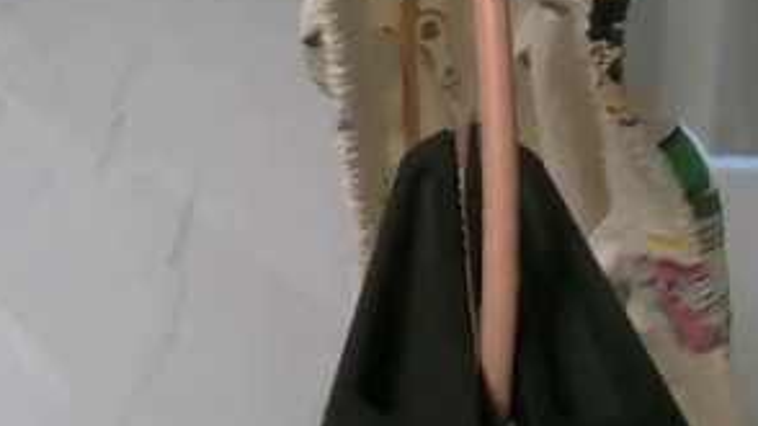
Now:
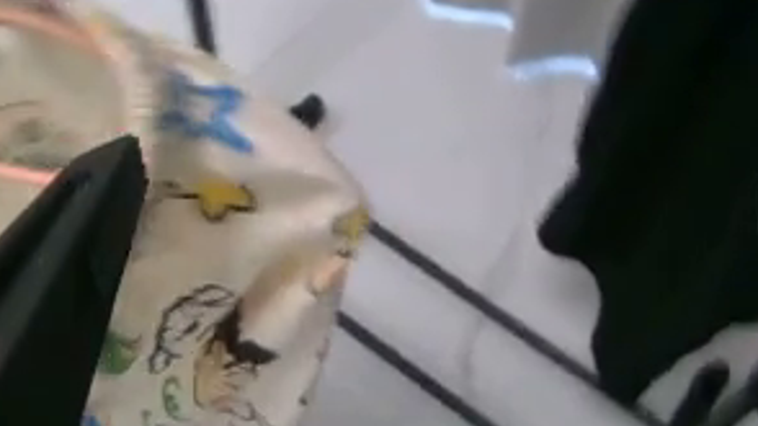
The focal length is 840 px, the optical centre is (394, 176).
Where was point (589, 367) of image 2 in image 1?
out of view
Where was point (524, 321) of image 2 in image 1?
out of view
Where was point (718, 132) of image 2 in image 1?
out of view
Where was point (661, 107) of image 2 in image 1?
out of view
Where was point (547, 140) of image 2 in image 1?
out of view
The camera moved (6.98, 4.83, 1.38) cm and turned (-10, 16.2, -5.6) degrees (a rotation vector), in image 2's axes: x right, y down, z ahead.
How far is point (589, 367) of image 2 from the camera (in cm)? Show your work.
Match in image 1: out of view, so can't triangulate
Depth ≈ 117.4 cm
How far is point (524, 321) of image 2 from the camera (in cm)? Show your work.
Match in image 1: out of view, so can't triangulate
Depth ≈ 120.6 cm
